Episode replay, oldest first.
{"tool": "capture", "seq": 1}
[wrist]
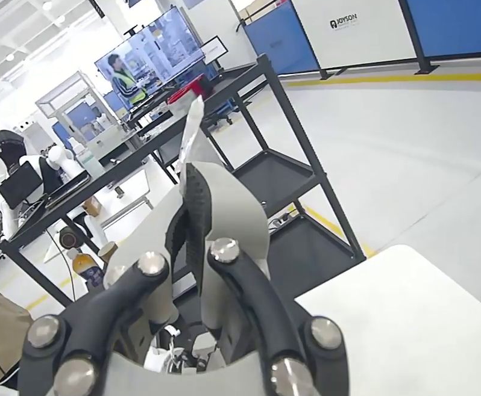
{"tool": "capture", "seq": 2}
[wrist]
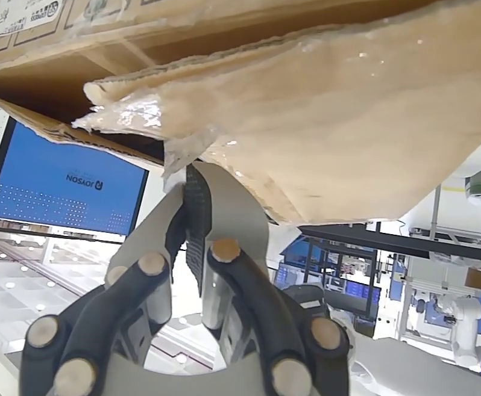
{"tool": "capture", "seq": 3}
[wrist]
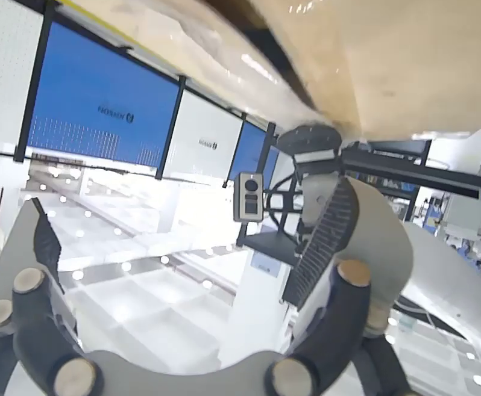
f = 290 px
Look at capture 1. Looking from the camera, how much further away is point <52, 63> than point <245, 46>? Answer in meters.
around 0.73 meters
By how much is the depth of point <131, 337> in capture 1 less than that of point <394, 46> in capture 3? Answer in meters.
0.05 meters
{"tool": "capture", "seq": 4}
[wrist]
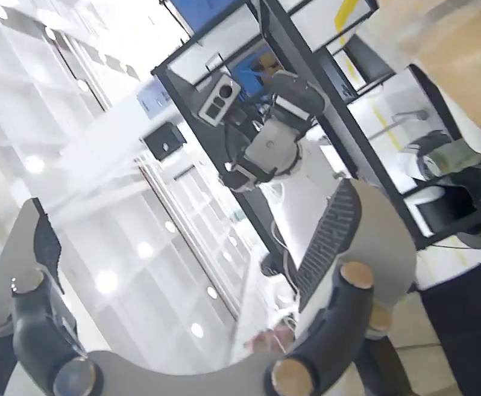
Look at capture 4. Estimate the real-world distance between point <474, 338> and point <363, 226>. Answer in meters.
around 0.83 meters
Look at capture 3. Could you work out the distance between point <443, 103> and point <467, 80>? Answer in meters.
around 0.03 meters
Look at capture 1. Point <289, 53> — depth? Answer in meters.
around 3.31 meters
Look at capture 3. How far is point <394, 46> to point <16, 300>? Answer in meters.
around 0.16 meters
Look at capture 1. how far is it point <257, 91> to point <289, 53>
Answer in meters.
around 0.65 meters
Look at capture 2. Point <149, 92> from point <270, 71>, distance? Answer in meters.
around 0.04 meters
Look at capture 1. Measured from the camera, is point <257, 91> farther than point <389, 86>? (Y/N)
Y
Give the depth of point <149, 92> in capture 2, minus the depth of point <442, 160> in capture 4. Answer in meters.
-0.73 meters
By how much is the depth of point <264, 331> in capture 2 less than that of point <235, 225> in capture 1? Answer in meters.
0.03 meters
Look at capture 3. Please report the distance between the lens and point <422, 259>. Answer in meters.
around 0.40 meters
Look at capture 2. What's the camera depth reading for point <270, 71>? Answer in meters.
around 0.07 meters
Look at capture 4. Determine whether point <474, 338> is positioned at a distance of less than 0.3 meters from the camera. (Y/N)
N
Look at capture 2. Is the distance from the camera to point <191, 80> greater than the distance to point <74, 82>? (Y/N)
N
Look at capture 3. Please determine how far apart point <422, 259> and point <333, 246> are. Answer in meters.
around 0.37 meters
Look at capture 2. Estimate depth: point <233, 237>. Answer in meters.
around 0.10 meters
